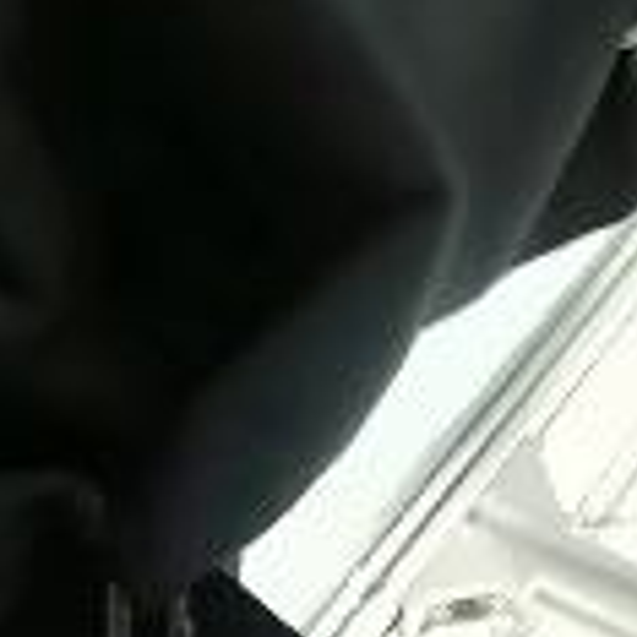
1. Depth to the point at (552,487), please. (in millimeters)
422 millimeters
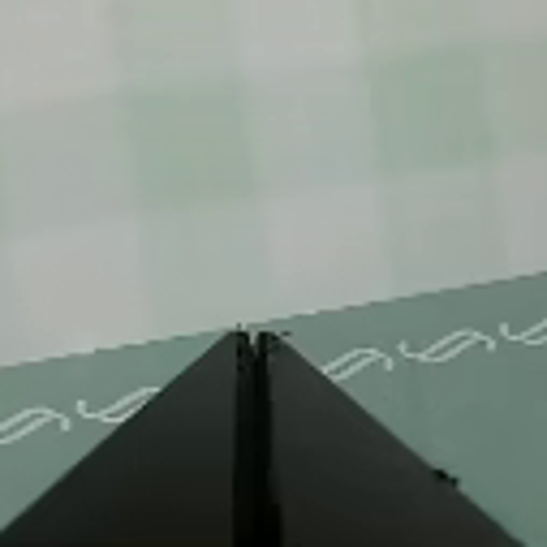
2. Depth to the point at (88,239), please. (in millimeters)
323 millimeters
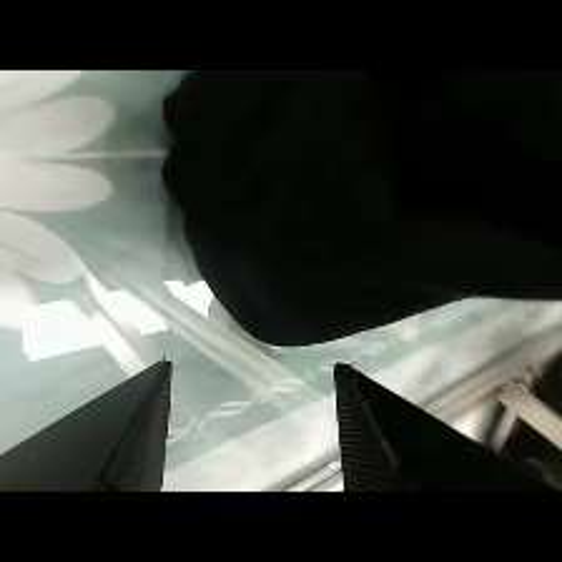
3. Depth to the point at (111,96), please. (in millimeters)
167 millimeters
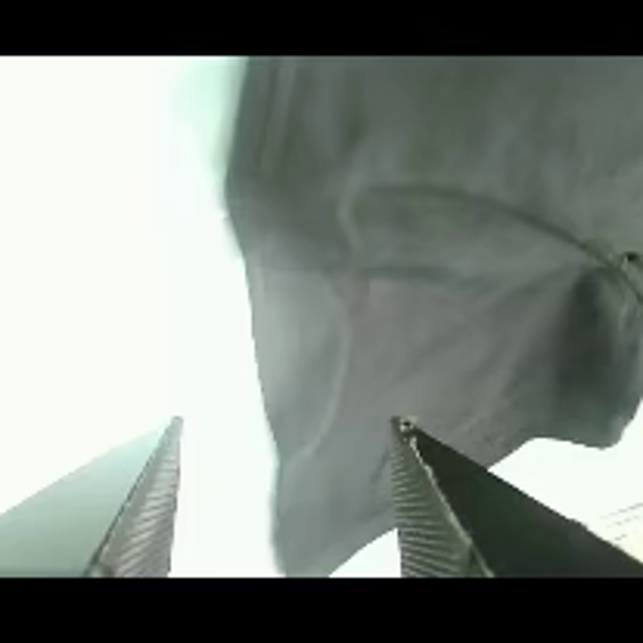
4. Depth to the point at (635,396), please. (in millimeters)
442 millimeters
